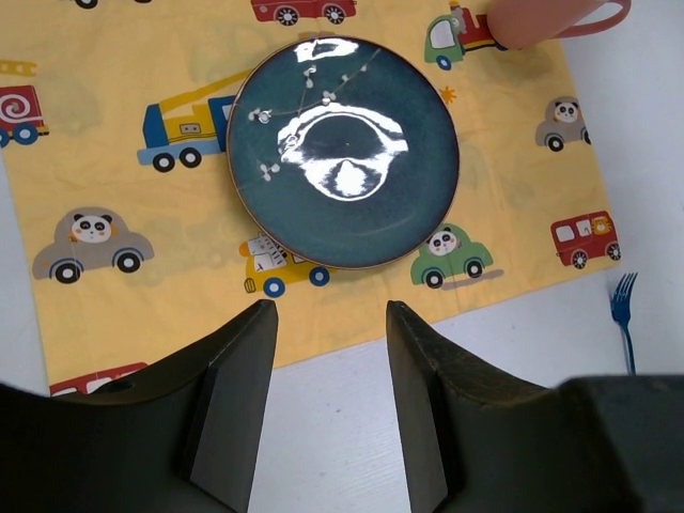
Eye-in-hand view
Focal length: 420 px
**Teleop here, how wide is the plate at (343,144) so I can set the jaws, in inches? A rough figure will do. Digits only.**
8

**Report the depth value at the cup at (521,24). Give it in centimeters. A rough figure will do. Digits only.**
42

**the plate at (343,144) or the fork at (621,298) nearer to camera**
plate

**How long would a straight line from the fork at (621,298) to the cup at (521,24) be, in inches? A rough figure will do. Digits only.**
12

